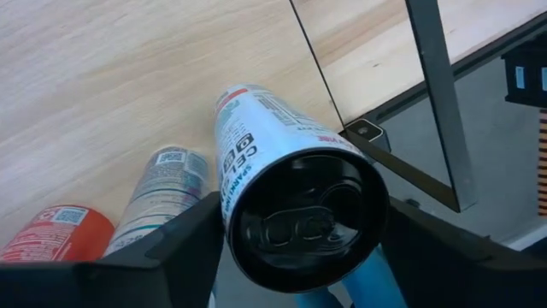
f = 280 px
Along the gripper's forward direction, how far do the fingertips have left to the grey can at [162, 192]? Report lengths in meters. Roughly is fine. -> That'd be 0.04 meters.
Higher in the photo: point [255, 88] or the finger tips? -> Point [255, 88] is higher in the photo.
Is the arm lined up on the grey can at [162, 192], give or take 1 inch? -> No.
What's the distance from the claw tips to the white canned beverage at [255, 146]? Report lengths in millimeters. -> Looks like 32 millimeters.
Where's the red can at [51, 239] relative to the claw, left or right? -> Easy: left.
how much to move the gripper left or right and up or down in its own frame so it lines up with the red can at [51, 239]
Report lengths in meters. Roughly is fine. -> It's 0.15 meters to the left and 0.05 meters down in the gripper's frame.
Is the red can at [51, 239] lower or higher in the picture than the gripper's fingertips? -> In the picture, the red can at [51, 239] appears lower than the gripper's fingertips.
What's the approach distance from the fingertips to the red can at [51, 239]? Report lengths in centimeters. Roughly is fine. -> About 5 centimeters, forward only.
